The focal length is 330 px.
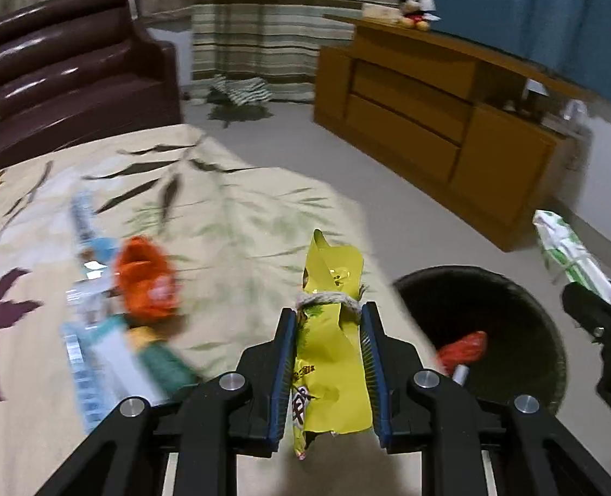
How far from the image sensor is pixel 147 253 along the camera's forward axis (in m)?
0.193

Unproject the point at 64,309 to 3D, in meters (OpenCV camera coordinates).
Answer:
(-0.172, 0.045, 0.189)

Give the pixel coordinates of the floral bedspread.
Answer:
(24, 250)

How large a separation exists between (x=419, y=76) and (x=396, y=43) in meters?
0.185

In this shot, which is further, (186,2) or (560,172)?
(186,2)

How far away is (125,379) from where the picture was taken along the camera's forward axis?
14.4 cm

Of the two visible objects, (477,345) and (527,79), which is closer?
(477,345)

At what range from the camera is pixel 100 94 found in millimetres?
1373

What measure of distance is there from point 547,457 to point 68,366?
231 mm

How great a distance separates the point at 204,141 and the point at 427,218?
41.99 inches

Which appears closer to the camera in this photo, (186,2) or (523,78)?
(523,78)

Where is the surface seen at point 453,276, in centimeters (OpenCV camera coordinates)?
(18.9, 3.7, 39.6)

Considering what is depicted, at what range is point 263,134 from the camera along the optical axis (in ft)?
5.880

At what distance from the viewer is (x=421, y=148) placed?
133.6 cm

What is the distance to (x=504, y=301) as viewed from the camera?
373 millimetres

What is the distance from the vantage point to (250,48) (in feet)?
6.000

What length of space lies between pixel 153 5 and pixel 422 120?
1948 millimetres

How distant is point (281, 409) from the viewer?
76 mm
